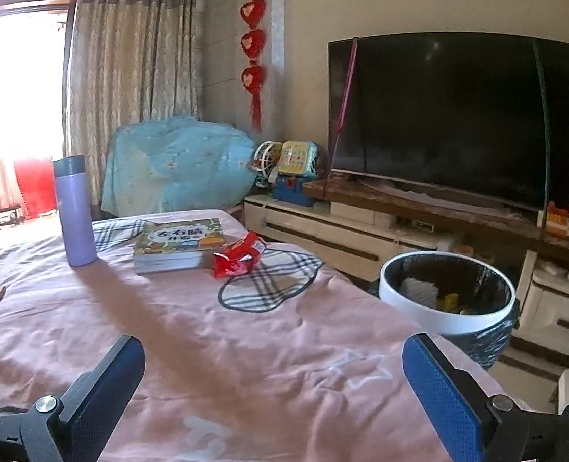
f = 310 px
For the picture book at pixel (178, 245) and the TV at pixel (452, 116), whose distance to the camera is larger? The TV.
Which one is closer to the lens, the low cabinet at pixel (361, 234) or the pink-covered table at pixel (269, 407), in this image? The pink-covered table.
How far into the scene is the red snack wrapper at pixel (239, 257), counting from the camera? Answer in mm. About 428 mm.
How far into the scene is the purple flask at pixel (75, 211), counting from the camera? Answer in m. About 0.452 m.
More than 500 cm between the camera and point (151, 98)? No.
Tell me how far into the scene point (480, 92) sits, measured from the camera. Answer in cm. About 98.6 cm.
